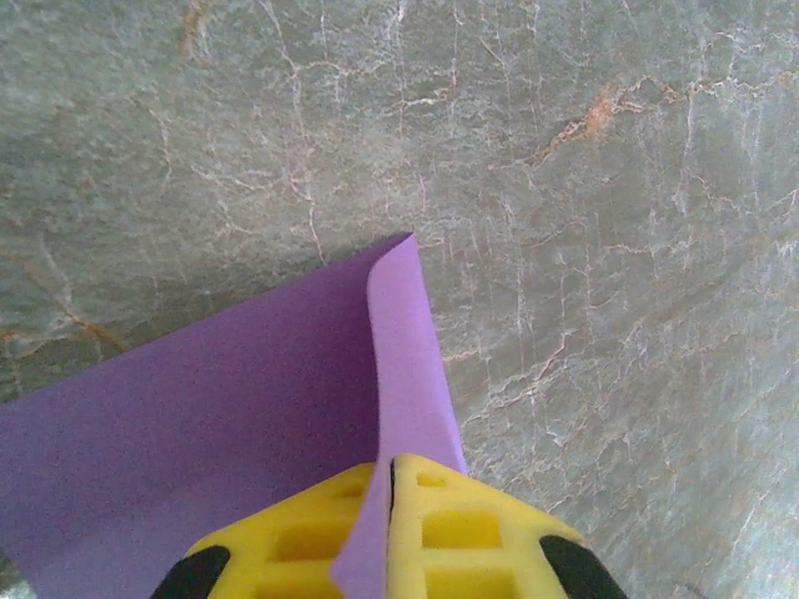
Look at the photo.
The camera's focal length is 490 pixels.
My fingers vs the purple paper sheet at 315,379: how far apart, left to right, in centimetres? My estimate is 1.9 cm to the left.
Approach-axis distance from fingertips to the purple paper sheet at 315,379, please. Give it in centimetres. 2.0 cm along the approach axis.
